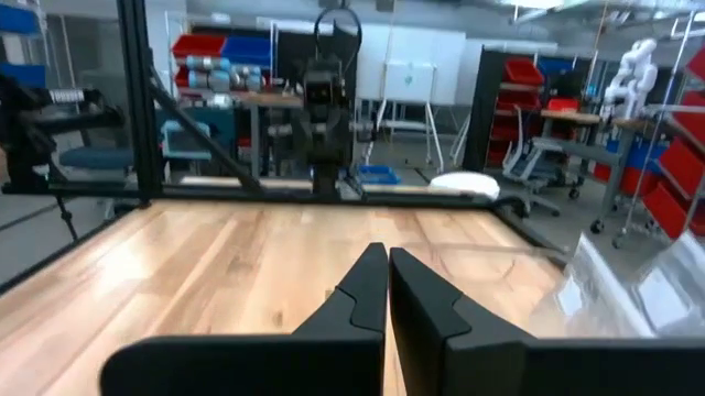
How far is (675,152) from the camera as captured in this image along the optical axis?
2404 millimetres

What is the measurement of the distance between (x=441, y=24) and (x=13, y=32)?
14.545ft

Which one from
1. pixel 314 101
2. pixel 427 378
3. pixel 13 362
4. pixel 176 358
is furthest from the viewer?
pixel 314 101

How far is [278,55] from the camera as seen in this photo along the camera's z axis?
142.14 inches

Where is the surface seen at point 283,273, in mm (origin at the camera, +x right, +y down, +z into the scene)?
(-97, 99, 481)

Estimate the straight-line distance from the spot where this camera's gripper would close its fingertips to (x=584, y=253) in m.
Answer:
0.20

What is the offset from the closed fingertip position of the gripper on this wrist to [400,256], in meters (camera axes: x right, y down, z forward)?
(0.002, -0.003, -0.013)

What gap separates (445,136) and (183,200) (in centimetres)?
448.5

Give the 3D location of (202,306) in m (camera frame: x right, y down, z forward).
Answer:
(-0.173, 0.120, 0.400)

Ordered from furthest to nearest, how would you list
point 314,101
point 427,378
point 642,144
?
point 642,144
point 314,101
point 427,378

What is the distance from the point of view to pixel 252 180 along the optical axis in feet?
2.41

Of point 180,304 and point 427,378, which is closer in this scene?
point 427,378

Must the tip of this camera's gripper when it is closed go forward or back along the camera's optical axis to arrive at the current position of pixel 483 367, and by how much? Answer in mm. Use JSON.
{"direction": "back", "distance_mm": 63}

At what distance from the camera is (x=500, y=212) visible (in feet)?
2.43

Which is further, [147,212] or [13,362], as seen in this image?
[147,212]

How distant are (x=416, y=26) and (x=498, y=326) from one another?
5.08 metres

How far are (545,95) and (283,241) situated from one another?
4.15 metres

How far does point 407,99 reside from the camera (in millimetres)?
4322

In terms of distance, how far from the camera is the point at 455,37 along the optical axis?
4194mm

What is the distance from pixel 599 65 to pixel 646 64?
1.77 m

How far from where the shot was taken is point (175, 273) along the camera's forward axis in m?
0.46

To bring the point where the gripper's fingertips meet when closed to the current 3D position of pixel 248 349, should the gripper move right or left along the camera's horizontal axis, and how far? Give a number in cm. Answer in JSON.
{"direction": "left", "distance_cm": 2.1}

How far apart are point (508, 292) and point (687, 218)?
267.5cm

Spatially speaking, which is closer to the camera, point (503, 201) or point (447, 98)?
point (503, 201)

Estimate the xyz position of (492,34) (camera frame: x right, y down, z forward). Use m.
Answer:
(1.809, -2.181, 4.665)

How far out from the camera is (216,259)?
506mm

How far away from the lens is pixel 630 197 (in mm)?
2780
